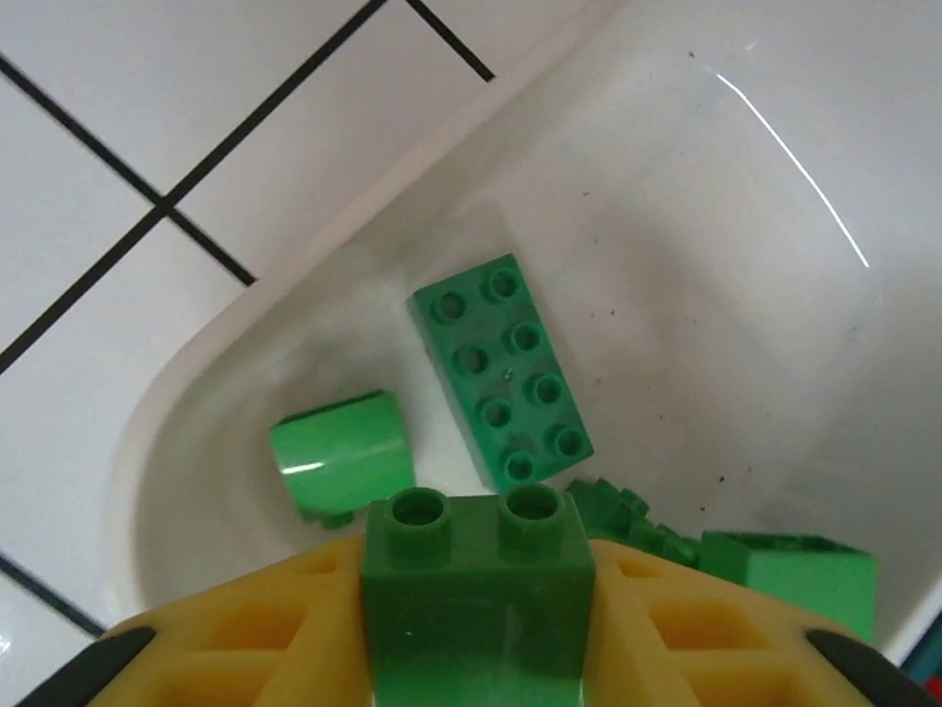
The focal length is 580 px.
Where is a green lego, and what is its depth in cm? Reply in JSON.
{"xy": [482, 330], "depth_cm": 16.3}
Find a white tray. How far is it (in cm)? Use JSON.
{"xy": [711, 190], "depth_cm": 20.2}
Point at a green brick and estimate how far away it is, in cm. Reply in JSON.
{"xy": [822, 575], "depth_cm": 11.7}
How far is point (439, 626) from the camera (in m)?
0.078
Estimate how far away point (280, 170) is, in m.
0.173
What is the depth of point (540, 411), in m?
0.166
